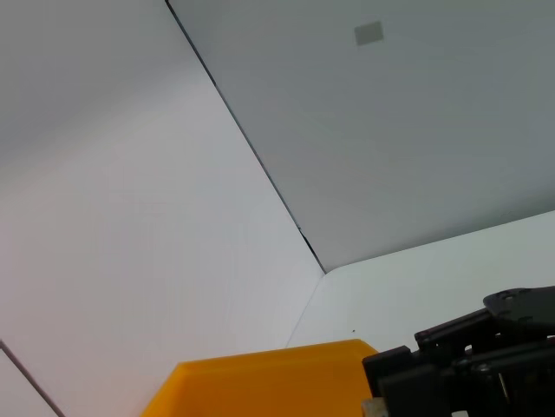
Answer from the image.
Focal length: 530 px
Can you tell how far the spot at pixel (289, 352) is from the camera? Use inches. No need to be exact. 15 in
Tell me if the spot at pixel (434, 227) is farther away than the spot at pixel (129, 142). Yes
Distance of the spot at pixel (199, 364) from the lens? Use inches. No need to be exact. 17 in
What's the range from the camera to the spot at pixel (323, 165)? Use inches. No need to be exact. 26 in
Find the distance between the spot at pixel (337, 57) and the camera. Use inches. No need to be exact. 23 in
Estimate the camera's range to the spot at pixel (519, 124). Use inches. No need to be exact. 22 in
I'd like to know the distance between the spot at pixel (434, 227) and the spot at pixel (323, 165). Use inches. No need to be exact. 6 in
